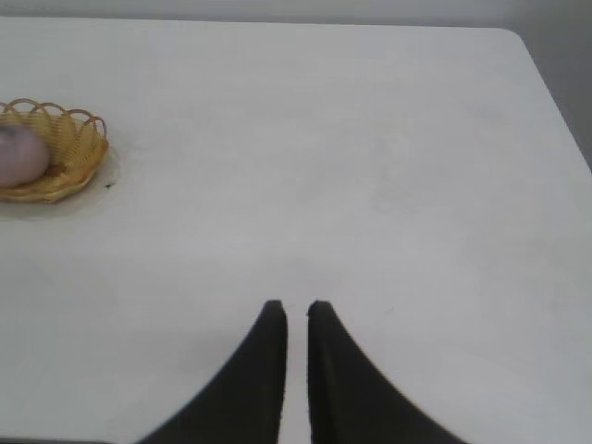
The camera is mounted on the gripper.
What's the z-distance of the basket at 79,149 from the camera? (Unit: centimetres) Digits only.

44

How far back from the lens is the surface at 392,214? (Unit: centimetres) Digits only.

43

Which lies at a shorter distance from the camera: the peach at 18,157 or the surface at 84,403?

surface at 84,403

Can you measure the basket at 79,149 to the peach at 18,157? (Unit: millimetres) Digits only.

53

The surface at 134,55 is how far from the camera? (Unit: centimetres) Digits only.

59

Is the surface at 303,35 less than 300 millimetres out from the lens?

No.

